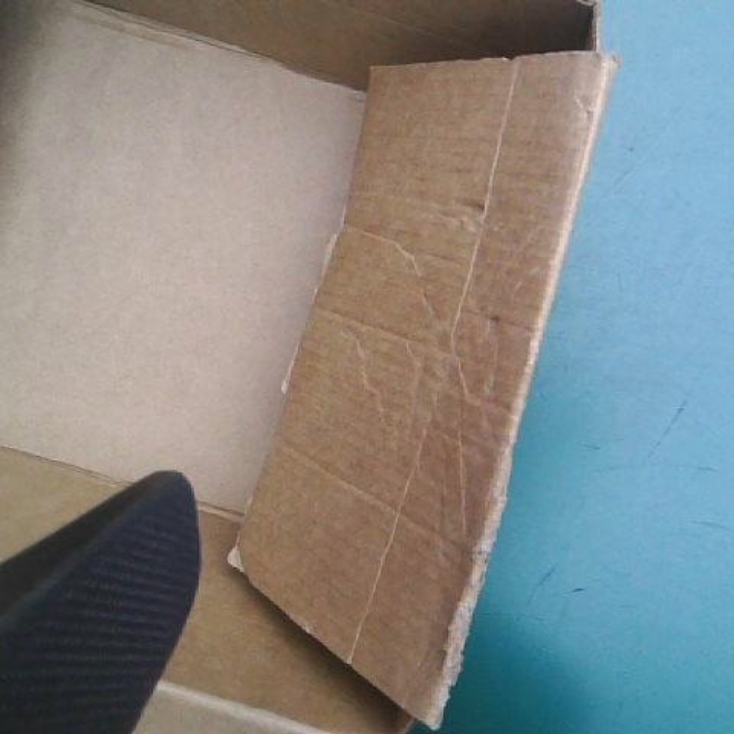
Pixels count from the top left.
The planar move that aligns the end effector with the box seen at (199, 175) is 4.2 in to the left and 1.1 in up.
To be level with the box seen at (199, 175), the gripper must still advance 7.3 in.
